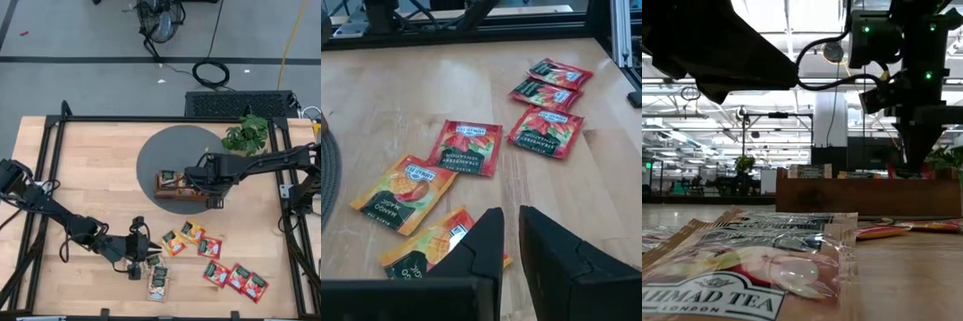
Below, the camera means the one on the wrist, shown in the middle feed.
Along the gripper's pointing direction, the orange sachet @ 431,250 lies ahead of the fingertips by 83 millimeters.
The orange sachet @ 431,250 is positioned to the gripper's left.
